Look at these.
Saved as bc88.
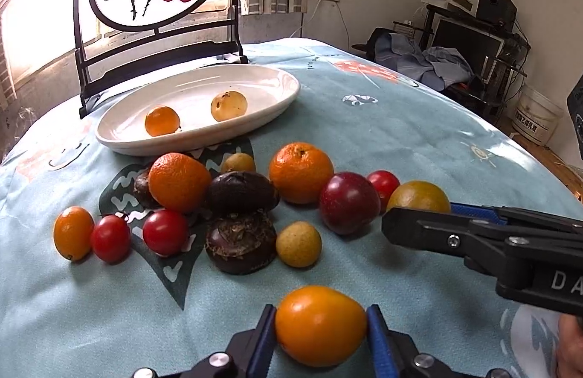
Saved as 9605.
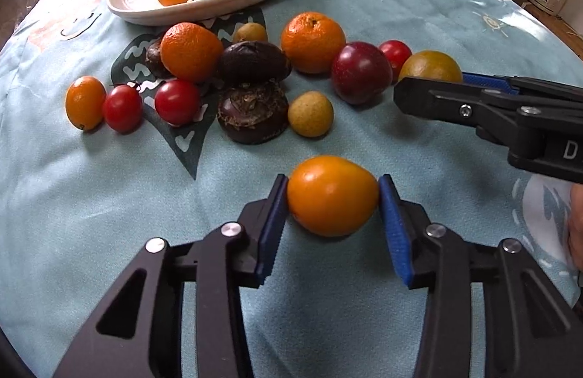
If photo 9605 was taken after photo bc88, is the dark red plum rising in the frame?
yes

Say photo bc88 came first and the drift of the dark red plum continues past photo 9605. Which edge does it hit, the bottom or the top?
the top

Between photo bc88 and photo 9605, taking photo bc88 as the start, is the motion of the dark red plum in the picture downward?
no

